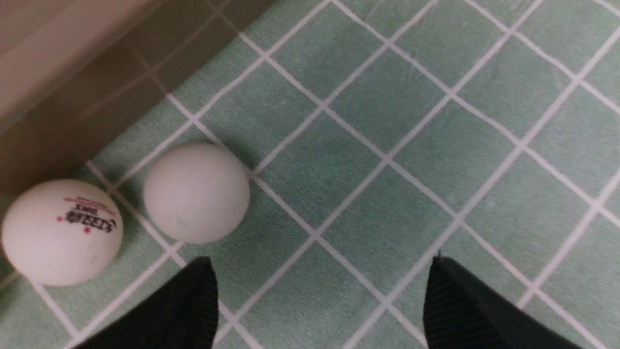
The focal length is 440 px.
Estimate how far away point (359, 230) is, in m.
0.191
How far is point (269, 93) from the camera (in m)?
0.216
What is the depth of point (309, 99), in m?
0.215
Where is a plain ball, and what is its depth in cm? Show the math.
Pixel: (196, 193)
Edge pixels: (160, 230), (235, 155)
Span in the image = sqrt((235 - 160)^2 + (230 - 155)^2) = 106 px
Real span ≈ 4.1 cm
Depth = focal length * real span / span in the image = 440 * 4.1 / 106 = 17.0 cm
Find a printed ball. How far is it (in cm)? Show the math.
Pixel: (62, 232)
Edge pixels: (40, 184), (84, 281)
Span in the image = sqrt((84 - 40)^2 + (281 - 184)^2) = 107 px
Real span ≈ 3.8 cm
Depth = focal length * real span / span in the image = 440 * 3.8 / 107 = 15.6 cm
